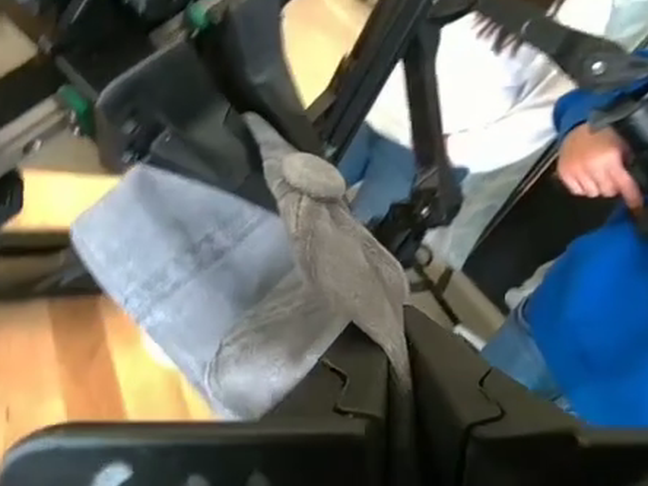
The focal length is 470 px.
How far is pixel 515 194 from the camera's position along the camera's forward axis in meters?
2.144

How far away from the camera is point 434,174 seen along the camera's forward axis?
2.271 ft

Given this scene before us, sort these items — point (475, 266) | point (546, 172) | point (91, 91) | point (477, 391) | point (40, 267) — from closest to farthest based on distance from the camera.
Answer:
point (477, 391)
point (91, 91)
point (40, 267)
point (546, 172)
point (475, 266)

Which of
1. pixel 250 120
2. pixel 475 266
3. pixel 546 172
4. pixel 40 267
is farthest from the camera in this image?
pixel 475 266

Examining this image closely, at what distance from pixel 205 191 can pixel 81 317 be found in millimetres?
357

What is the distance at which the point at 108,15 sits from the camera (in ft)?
0.459

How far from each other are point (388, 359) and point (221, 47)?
0.395 ft

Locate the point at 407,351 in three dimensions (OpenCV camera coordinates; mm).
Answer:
(15, 20, 84)

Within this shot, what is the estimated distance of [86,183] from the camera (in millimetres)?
587

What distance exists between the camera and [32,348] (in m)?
0.421

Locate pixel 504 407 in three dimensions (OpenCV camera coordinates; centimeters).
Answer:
(2.4, 2.2, 6.1)

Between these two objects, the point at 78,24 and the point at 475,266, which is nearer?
the point at 78,24

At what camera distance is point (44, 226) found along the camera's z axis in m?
0.510

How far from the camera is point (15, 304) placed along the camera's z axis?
443mm

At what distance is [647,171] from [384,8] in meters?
0.385

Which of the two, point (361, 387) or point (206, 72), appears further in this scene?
point (206, 72)

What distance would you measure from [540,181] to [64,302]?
6.661ft

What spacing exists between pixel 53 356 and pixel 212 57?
367mm

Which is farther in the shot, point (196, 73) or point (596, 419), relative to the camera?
point (596, 419)

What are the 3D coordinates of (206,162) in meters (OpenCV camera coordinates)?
(-0.039, -0.027, 0.162)

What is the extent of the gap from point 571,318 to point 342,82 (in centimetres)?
50.7

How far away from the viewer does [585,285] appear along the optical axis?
670 mm

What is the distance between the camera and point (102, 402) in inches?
16.28
